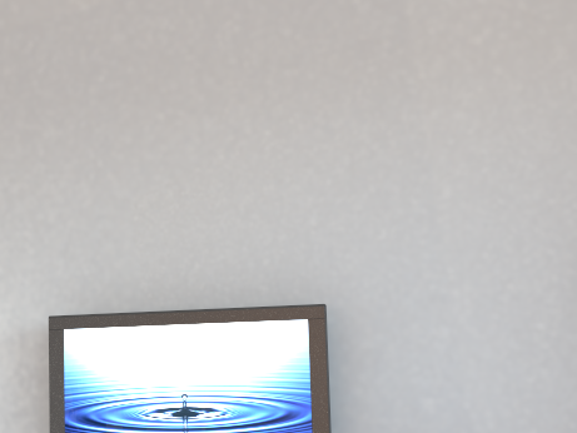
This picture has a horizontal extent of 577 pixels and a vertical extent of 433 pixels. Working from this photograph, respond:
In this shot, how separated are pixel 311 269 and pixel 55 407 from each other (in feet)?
4.63

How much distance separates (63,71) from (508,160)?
2.30 metres

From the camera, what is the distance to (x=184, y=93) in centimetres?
567

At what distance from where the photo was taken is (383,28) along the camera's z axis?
5558 mm

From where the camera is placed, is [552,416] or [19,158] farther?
[19,158]

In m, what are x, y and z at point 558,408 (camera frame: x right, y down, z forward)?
(1.22, 0.87, 5.15)

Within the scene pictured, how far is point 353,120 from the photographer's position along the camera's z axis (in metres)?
5.51

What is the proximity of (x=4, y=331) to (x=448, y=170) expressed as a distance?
2376 mm

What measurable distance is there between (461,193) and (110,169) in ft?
5.75

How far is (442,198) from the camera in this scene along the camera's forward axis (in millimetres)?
5385

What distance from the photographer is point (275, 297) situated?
17.8ft

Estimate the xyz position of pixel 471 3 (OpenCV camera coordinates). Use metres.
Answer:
(0.87, -1.02, 5.51)

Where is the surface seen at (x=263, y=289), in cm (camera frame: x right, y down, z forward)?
(-12, 36, 545)

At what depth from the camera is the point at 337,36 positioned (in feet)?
18.3

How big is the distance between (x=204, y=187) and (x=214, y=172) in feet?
0.30

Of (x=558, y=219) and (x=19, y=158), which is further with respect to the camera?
(x=19, y=158)

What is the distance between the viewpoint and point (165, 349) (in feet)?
17.2

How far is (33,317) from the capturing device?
561cm

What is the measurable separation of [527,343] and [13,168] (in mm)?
2729

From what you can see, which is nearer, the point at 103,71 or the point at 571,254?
the point at 571,254

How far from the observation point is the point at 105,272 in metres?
5.59
